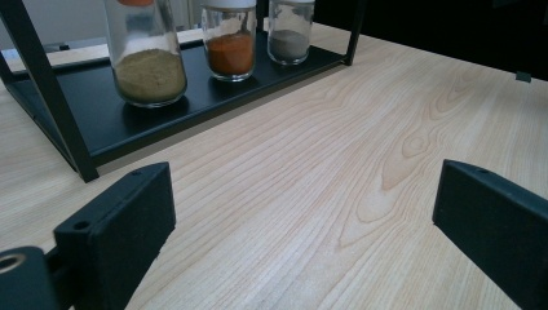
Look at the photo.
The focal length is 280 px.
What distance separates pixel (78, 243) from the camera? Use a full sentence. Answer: Measured from the camera, pixel (78, 243) is 0.057 meters away.
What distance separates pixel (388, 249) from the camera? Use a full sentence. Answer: Measured from the camera, pixel (388, 249) is 0.181 meters away.
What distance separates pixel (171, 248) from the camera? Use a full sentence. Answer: Measured from the camera, pixel (171, 248) is 0.171 meters away.
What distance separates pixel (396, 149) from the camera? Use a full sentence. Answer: Measured from the camera, pixel (396, 149) is 0.275 meters away.
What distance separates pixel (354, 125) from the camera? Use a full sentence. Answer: Measured from the camera, pixel (354, 125) is 0.306 meters away.
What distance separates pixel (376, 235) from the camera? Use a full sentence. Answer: Measured from the camera, pixel (376, 235) is 0.190 meters away.
